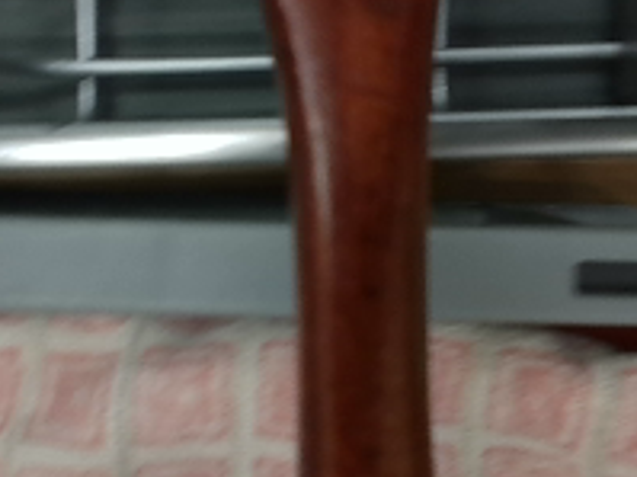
What's the distance from my viewpoint to the surface at (155, 385)? Answer: Maybe 0.182 m.
I want to know how far the surface at (155, 257) is from the surface at (555, 132). Answer: approx 0.070 m
How far away does the surface at (292, 417) sit from the point where this was shot? Answer: The camera is 0.185 m from the surface at (292, 417).
How far back from the lens is the surface at (347, 171)? Answer: Depth: 0.082 m.
Which is nearer to the camera, would you say: the surface at (241, 59) or the surface at (155, 257)? Answer: The surface at (155, 257) is the nearer one.
From this vantage point, how far off is the surface at (555, 132)? Answer: The surface at (555, 132) sits about 0.164 m away.
I want to know how far the surface at (158, 145) is from the surface at (292, 417). Answer: Best guess: 0.059 m.
